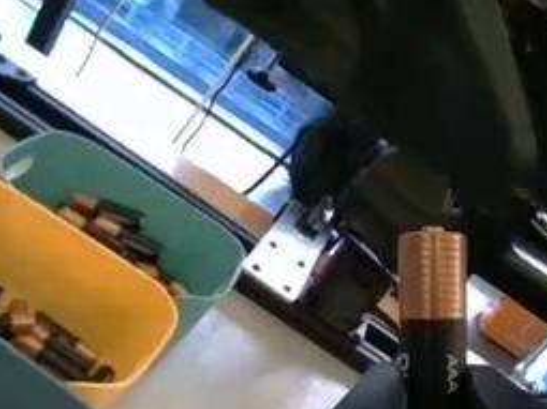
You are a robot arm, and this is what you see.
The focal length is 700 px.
Question: how much further back is the spot at (x=82, y=202) compared to the orange tray located at (x=93, y=277)
Use cm.
Answer: 8.8 centimetres

Question: What's the depth to the spot at (x=335, y=73)? Use cm.
Answer: 13.5 centimetres

Question: The orange tray located at (x=93, y=277) and the spot at (x=526, y=144): distance? Use cm.
Answer: 33.5 centimetres

Question: Can you tell me which is farther away, the spot at (x=48, y=22) or the spot at (x=207, y=253)?
Answer: the spot at (x=48, y=22)

Question: Identify the one closer to the camera: the spot at (x=224, y=262) or the spot at (x=526, y=144).
Answer: the spot at (x=526, y=144)

Question: Find the depth of the spot at (x=142, y=35). Use cm.
Answer: 299.0 centimetres

Question: Tell me the distance between the spot at (x=207, y=253) and the spot at (x=224, y=262). Use cm.
Answer: 1.5 centimetres

